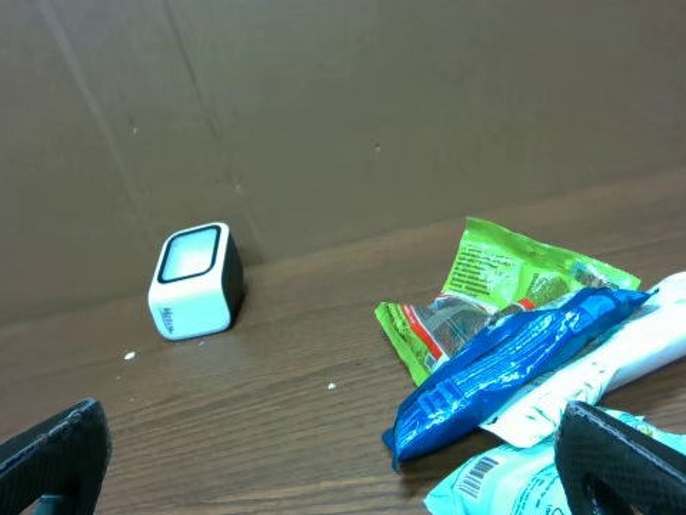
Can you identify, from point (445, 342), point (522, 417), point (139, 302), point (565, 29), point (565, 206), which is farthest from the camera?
point (139, 302)

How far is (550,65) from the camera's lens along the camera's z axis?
533 mm

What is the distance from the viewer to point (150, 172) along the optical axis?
60.7 cm

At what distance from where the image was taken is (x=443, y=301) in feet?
1.299

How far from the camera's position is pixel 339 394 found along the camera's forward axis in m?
0.378

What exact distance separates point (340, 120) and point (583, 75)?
285 millimetres

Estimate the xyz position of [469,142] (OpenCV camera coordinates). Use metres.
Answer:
(0.156, -0.142, 0.577)

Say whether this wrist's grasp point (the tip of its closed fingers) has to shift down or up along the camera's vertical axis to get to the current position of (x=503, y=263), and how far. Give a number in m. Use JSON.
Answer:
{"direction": "up", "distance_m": 0.029}

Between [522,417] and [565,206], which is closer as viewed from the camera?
[522,417]

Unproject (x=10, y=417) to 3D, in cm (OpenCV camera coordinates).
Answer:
(-35.2, 16.9, 47.8)

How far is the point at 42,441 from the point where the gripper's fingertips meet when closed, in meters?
0.051

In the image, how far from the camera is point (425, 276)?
0.505 metres

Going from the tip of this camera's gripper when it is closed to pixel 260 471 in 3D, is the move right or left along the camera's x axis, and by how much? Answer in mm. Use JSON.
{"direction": "left", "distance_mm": 56}

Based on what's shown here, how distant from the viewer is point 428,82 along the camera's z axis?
545 millimetres

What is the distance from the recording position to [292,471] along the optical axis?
322mm

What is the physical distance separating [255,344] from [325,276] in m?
0.132

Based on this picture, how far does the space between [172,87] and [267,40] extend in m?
0.132

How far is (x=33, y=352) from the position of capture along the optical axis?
1.974 feet

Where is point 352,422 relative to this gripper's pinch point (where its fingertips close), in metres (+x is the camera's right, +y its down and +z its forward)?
(0.010, 0.089, 0.251)

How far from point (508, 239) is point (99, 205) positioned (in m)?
0.534

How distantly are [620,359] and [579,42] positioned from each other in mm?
400

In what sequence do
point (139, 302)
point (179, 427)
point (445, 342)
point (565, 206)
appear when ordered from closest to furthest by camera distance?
point (445, 342) → point (179, 427) → point (565, 206) → point (139, 302)

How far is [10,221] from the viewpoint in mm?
647

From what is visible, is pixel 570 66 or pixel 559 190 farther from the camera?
pixel 559 190

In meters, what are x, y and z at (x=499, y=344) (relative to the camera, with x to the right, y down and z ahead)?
(0.101, 0.056, 0.303)

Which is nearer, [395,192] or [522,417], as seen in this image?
[522,417]

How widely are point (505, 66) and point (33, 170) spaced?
61.9 cm
